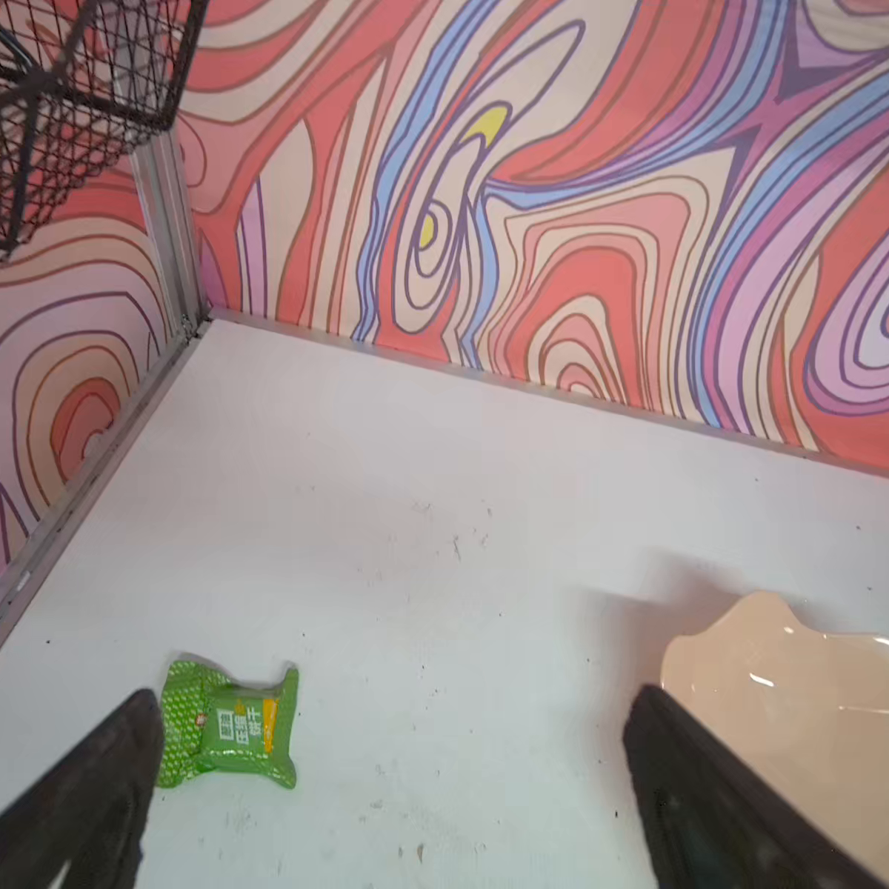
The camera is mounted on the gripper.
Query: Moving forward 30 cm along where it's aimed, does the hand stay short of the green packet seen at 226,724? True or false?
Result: false
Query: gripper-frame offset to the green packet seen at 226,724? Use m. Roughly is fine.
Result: Move the gripper 0.10 m to the left, 0.21 m down and 0.15 m forward.
